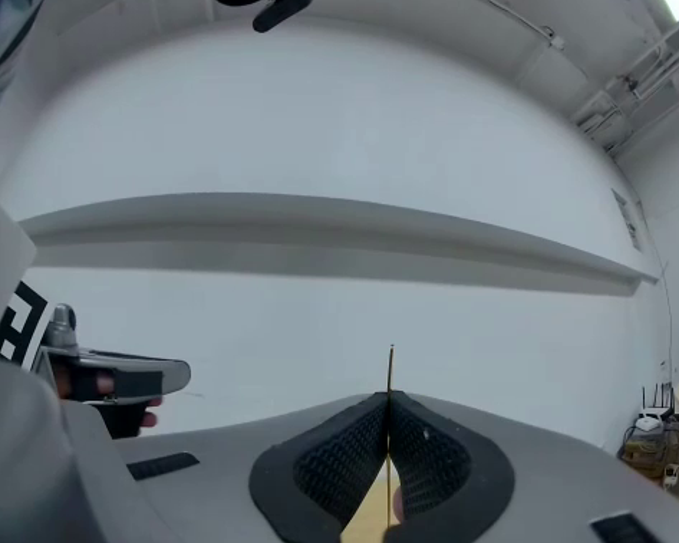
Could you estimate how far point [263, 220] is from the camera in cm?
61.3 centimetres
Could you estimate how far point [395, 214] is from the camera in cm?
55.0 centimetres
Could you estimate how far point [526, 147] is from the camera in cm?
70.6 centimetres
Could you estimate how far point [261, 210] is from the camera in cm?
56.3 centimetres
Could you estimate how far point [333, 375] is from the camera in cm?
54.3 centimetres
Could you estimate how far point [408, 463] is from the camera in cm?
7.4 centimetres
